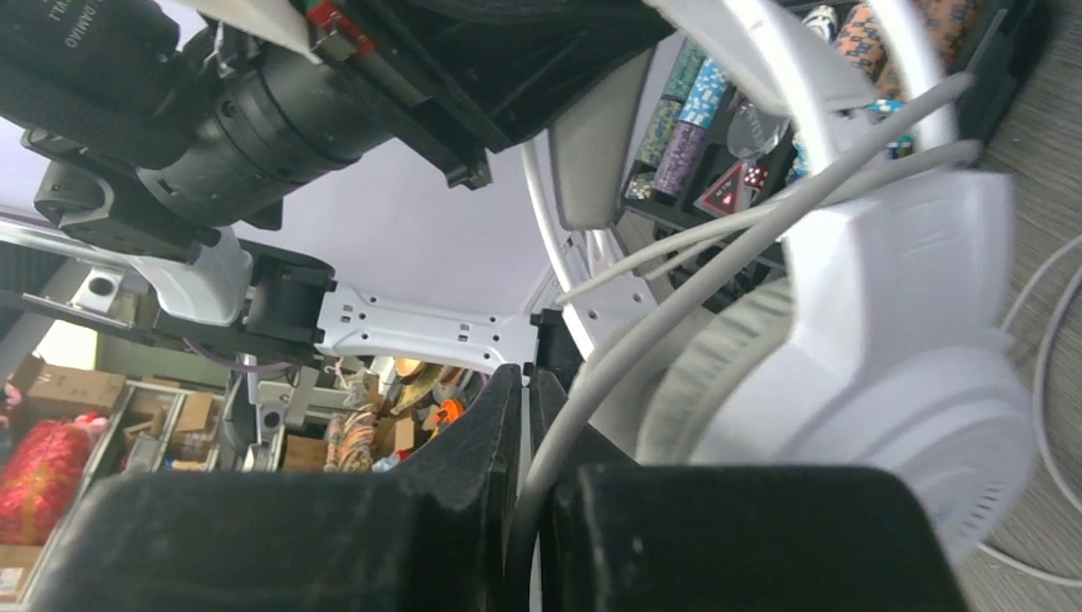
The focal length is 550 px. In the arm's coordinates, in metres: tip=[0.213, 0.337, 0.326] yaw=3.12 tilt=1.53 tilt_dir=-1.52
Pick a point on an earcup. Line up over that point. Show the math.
Earcup: at (745, 332)
Where the gripper would land: (1047, 528)
Error right in the picture ≈ 0.047 m (measured in the arm's xy plane; from this camera angle, the point appears left of the landing spot)
Error up in the picture ≈ 0.001 m
Picture right, in the arm's axes = (cos(yaw), sin(yaw)) = (cos(3.12), sin(3.12)) = (-1.000, 0.022)
Picture up, in the arm's axes = (-sin(yaw), cos(yaw)) = (-0.022, -1.000)
Move = error right * picture right + error up * picture up = 0.047 * (-1.000, 0.022) + 0.001 * (-0.022, -1.000) = (-0.047, 0.000) m
Target = tip + move = (0.213, 0.337) + (-0.047, 0.000) = (0.166, 0.337) m
Distance to move = sqrt((-0.047)^2 + 0.000^2) = 0.047 m
Already lined up (within 0.02 m)? 0.047 >= 0.02, so no
